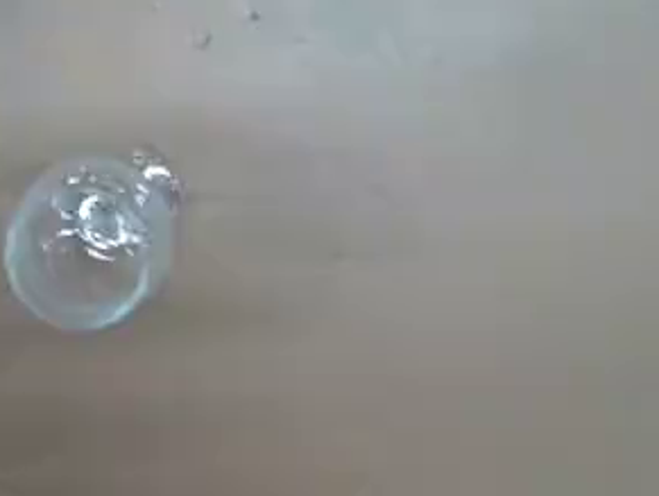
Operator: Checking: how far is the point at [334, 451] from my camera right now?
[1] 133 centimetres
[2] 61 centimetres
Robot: [2] 61 centimetres
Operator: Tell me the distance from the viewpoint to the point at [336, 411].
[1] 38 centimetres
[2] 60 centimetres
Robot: [2] 60 centimetres
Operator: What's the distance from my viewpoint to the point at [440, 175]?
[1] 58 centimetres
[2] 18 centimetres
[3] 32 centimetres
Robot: [1] 58 centimetres
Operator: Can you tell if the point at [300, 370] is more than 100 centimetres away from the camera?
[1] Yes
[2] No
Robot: [2] No
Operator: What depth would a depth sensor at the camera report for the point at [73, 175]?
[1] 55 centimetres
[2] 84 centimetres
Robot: [1] 55 centimetres
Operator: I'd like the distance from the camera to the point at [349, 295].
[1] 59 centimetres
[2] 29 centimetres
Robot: [1] 59 centimetres
